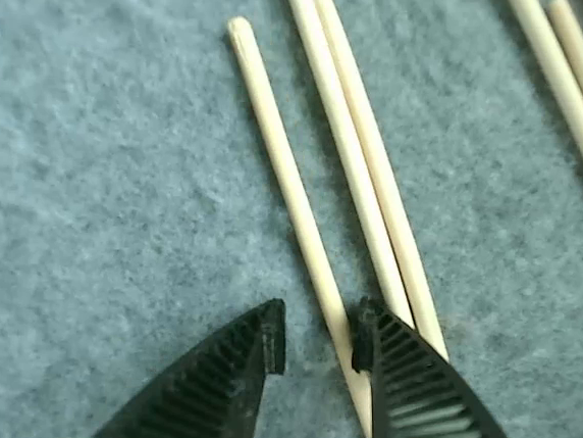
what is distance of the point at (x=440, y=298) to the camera Close to 12.3 cm.
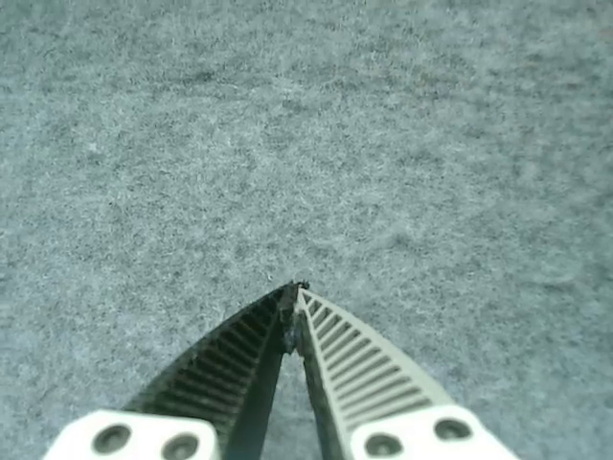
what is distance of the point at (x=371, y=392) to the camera Close to 8.6 cm.
